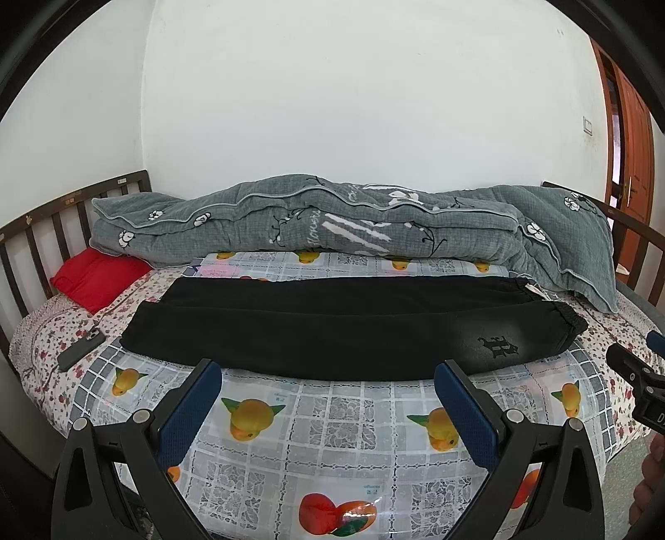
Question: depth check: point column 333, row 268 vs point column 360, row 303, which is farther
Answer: Point column 333, row 268.

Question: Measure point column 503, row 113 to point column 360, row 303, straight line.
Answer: 90.8cm.

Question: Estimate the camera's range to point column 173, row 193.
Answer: 96.5cm.

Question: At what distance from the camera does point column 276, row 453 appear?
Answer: 24.6cm.

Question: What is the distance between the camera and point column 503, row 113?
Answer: 61.8cm.

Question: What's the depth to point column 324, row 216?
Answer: 65.1cm.

